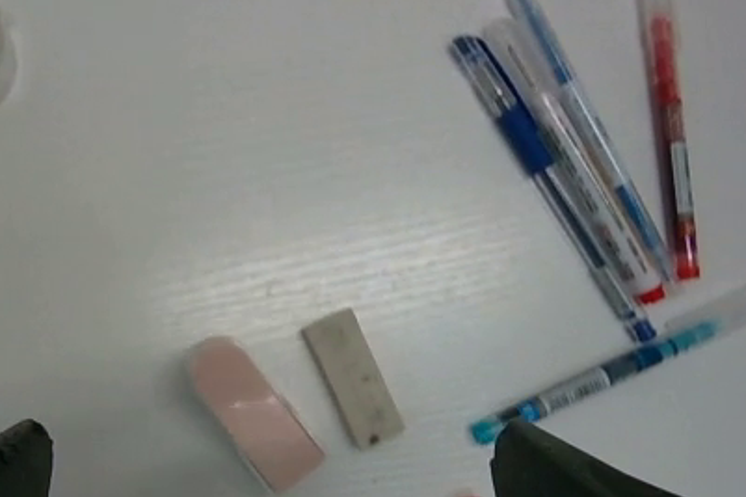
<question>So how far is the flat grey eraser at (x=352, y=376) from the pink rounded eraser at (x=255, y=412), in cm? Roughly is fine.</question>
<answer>The flat grey eraser at (x=352, y=376) and the pink rounded eraser at (x=255, y=412) sit about 5 cm from each other.</answer>
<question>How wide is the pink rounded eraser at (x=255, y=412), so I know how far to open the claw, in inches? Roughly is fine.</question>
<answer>The true width of the pink rounded eraser at (x=255, y=412) is 1 in.</answer>
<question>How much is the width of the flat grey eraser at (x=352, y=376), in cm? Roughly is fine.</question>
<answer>The estimated width of the flat grey eraser at (x=352, y=376) is 2 cm.</answer>
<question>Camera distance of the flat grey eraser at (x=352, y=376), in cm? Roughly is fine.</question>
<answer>Measured from the camera, the flat grey eraser at (x=352, y=376) is 29 cm away.</answer>
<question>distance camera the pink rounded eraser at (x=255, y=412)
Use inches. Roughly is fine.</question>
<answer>Relative to the camera, the pink rounded eraser at (x=255, y=412) sits at a depth of 10 in.</answer>
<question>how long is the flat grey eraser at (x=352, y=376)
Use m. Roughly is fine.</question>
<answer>The estimate for the length of the flat grey eraser at (x=352, y=376) is 0.05 m.</answer>
